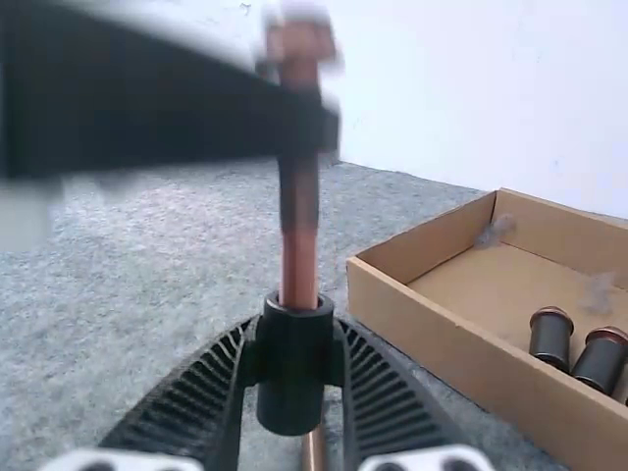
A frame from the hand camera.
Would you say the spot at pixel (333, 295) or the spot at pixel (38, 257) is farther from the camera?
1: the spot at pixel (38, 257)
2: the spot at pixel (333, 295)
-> 1
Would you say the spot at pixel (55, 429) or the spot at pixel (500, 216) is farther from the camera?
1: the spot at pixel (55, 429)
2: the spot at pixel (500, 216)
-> 2
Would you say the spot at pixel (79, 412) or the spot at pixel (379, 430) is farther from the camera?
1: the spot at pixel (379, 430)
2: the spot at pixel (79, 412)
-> 2
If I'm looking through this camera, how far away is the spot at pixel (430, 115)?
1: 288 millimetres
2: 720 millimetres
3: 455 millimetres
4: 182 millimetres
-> 3
